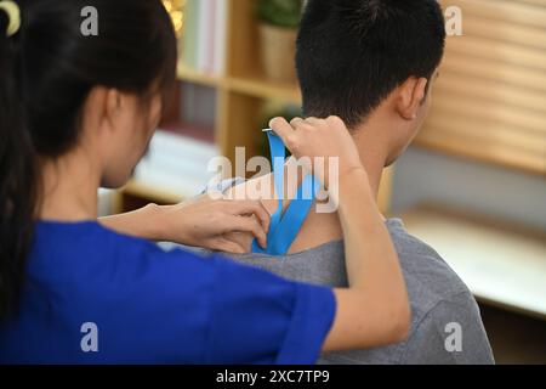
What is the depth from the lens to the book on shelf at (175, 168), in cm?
345.7
